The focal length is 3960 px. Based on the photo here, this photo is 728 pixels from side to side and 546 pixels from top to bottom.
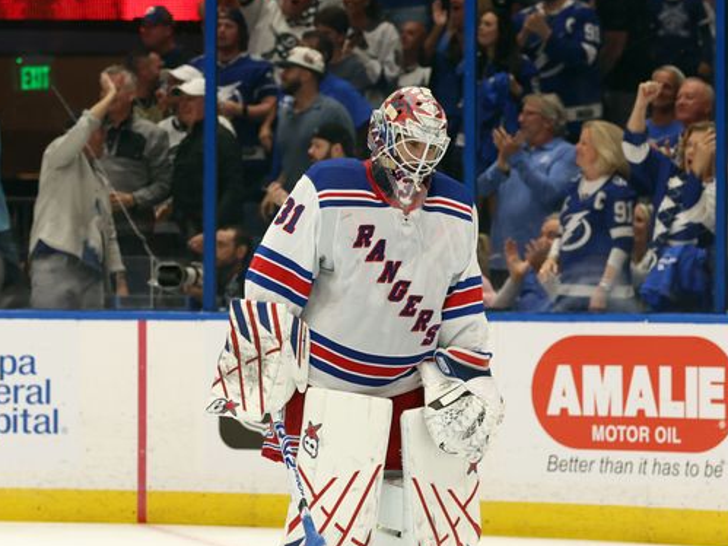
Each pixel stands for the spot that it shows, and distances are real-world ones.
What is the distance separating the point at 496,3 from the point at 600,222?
1.09 meters

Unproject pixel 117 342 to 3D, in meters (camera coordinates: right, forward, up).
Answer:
(-0.98, 15.69, -0.27)

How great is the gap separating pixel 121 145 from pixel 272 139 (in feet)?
2.11

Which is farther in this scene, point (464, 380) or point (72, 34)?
point (72, 34)

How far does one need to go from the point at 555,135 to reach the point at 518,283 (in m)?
0.61

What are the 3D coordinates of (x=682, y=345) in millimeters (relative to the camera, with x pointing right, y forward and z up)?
(1161, 14443, -264)

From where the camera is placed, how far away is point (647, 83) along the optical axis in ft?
49.6

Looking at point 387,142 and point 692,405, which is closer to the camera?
point 387,142

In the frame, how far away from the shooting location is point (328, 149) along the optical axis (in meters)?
15.9

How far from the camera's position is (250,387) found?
339 inches

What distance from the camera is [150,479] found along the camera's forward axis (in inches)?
614

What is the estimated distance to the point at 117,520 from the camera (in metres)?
15.6

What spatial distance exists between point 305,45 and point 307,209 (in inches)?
287

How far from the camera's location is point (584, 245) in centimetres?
1520

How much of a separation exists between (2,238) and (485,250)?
2055 mm

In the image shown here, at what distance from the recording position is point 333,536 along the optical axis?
8.71 metres

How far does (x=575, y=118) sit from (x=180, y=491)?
6.98 ft

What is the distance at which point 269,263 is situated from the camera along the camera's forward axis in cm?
880

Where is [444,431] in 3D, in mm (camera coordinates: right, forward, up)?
(179, 8840, -354)

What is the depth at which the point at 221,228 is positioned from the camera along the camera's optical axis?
15.9 meters

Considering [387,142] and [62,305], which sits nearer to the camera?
[387,142]
